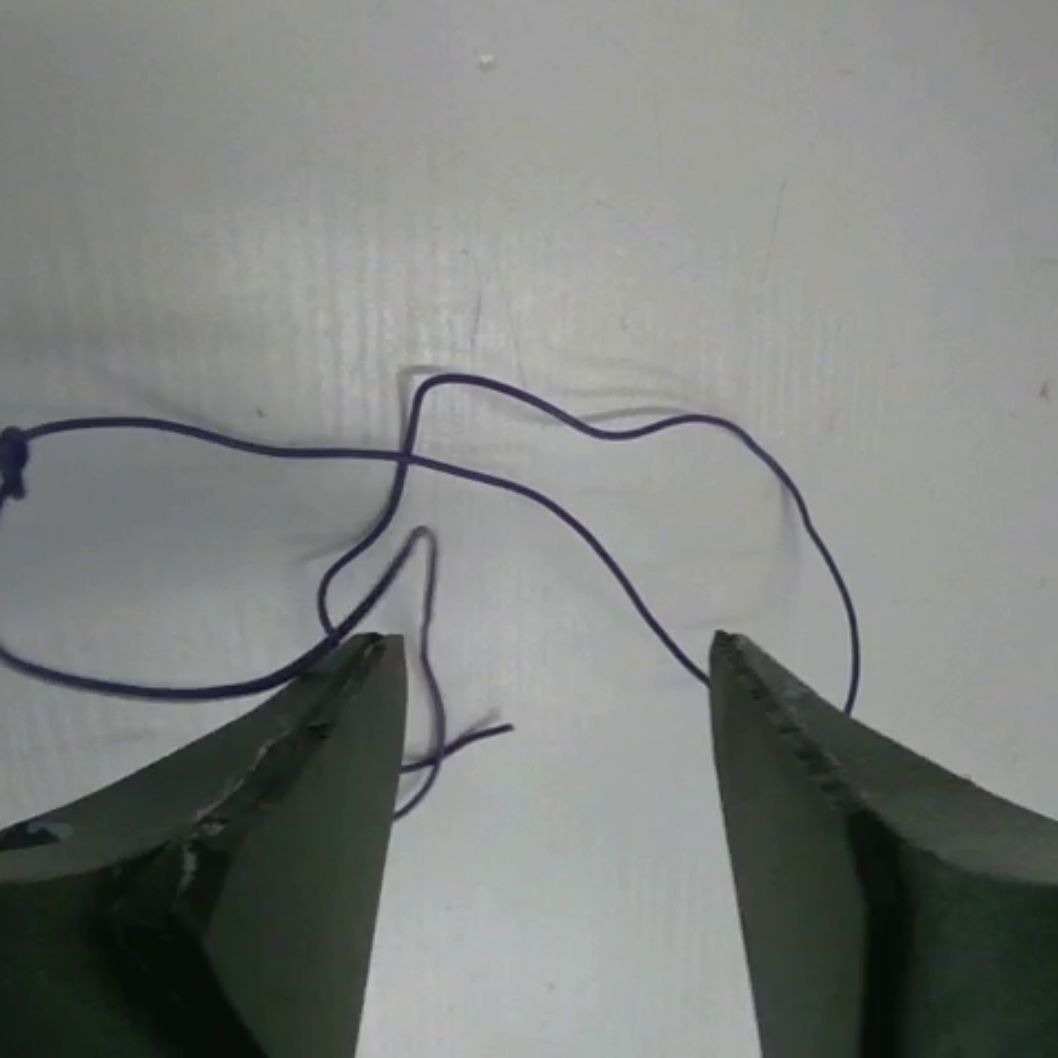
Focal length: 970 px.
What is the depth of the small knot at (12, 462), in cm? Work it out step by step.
Physical span ≈ 1.3 cm
Edge pixels: (12, 426), (12, 497)
Span in pixels = 497 − 426 = 71 px
Depth = focal length × physical span ÷ span in pixels = 970 × 1.3 ÷ 71 = 17.8 cm
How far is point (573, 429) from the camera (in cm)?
21.6
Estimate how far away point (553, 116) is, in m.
0.20
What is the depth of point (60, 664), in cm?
18.3
